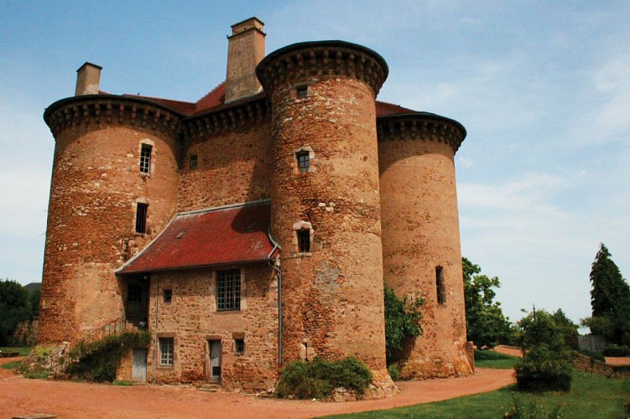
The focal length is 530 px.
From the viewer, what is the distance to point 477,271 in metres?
32.7

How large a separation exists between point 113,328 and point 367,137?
12798 millimetres

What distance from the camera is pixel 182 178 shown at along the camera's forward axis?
2534 centimetres

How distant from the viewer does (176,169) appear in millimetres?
25453

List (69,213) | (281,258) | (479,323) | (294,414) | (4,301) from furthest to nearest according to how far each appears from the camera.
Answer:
(4,301), (479,323), (69,213), (281,258), (294,414)

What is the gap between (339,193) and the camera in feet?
61.6

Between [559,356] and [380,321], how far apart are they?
5.81m

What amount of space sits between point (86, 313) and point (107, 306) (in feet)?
2.74

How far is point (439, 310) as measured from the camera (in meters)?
23.4

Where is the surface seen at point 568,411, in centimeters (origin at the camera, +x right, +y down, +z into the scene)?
(627, 499, 1310)

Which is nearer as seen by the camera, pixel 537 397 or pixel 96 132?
pixel 537 397

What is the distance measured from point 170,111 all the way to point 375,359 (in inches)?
584

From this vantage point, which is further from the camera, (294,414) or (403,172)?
(403,172)

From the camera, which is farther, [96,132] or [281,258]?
[96,132]

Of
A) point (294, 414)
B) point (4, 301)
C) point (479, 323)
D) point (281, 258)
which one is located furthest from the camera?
point (4, 301)

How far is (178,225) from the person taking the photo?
24.2 meters

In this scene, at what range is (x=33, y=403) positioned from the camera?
13242mm

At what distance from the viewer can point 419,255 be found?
23641mm

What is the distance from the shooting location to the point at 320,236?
18.4 meters

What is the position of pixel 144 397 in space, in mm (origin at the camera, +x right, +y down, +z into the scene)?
(-5145, 5690, 16000)

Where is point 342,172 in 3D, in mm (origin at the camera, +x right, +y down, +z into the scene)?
(993, -1339, 19000)

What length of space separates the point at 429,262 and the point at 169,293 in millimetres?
11259

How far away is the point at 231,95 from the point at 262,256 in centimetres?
1015
